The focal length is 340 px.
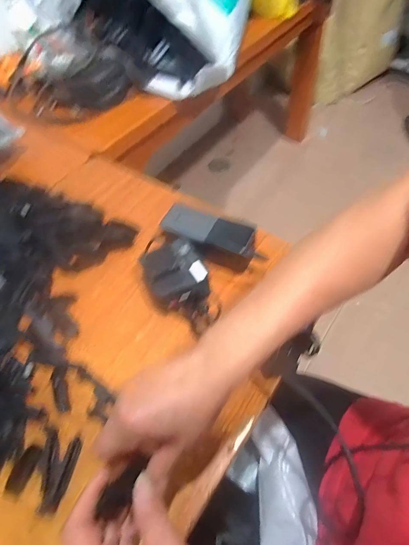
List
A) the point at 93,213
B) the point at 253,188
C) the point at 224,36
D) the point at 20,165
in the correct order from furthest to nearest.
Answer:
the point at 253,188, the point at 224,36, the point at 20,165, the point at 93,213

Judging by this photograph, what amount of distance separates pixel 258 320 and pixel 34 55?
921mm

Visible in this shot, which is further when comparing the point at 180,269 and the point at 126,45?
the point at 126,45

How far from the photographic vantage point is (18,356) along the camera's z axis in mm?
426

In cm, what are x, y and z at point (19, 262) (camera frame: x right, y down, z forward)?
(-25.5, -1.1, 50.1)

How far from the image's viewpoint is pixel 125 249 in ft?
1.722

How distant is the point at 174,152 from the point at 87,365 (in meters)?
1.381

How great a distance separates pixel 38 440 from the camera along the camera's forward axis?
37.0 cm

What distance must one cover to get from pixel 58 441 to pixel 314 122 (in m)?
1.845

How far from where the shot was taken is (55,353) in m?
0.431

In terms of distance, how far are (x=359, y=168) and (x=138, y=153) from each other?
122.7cm

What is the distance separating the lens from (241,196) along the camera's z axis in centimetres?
172.4

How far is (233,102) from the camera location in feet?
5.508

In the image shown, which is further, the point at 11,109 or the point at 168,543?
the point at 11,109

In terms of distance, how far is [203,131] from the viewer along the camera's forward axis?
1648mm

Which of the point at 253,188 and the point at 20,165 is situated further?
the point at 253,188

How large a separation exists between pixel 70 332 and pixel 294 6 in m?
1.134

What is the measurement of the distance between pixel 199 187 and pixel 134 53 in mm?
902

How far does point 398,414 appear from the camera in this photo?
423mm

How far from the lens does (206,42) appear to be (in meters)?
0.769

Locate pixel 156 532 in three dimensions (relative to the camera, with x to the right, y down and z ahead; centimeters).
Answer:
(-3.4, 18.7, 23.5)

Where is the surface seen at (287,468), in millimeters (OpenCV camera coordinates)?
(109, 256, 420)

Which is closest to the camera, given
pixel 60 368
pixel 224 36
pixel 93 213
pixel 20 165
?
pixel 60 368
